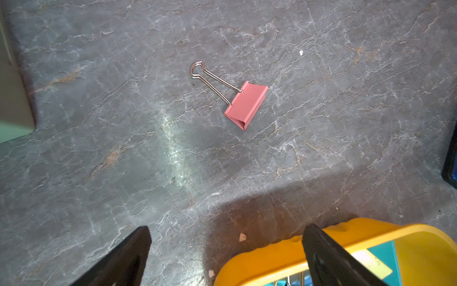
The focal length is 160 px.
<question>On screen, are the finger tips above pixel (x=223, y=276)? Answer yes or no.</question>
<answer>Yes.</answer>
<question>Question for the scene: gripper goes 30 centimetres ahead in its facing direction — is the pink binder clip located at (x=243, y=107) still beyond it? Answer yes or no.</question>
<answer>No</answer>
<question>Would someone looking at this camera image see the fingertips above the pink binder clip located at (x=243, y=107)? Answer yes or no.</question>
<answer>No.</answer>
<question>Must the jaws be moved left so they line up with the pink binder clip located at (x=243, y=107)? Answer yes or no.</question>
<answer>No</answer>
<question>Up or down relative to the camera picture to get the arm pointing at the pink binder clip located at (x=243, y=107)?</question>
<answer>Move up in the image.</answer>
